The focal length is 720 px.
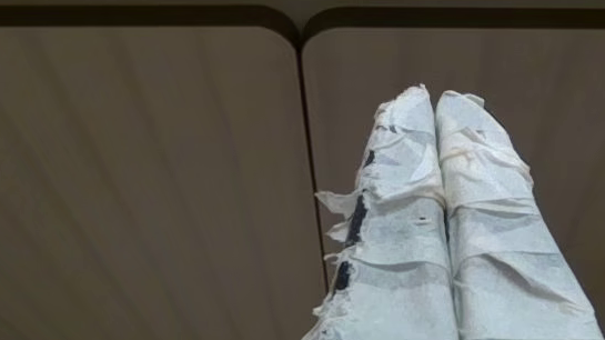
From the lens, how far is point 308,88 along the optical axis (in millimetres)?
420

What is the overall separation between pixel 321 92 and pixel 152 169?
145 mm

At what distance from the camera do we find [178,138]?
1.541 feet

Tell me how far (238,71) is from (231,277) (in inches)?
10.85

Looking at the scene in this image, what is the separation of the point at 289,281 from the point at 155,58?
295 millimetres

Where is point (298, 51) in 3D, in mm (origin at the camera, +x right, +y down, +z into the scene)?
(-2, -65, 399)

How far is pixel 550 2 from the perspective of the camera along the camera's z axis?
36.3 cm

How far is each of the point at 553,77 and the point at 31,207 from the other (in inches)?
15.26

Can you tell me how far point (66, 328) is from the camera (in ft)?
2.541

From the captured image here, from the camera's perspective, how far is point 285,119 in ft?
1.463

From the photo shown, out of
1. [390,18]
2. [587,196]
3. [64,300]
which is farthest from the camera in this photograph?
[64,300]

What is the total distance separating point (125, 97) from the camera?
43.8 centimetres

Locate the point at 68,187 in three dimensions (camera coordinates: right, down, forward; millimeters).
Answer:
(-165, 12, 529)

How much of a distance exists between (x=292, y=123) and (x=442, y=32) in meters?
0.118

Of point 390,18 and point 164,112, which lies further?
point 164,112

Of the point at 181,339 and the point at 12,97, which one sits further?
the point at 181,339

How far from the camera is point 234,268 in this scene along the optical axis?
628 millimetres

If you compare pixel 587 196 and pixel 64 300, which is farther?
pixel 64 300

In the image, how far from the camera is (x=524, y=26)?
0.367 meters

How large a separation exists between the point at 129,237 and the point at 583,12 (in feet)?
1.272

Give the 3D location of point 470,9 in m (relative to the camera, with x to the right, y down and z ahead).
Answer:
(0.088, -0.084, 0.371)

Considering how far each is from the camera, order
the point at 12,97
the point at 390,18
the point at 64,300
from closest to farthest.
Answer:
1. the point at 390,18
2. the point at 12,97
3. the point at 64,300

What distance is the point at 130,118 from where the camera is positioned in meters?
0.455
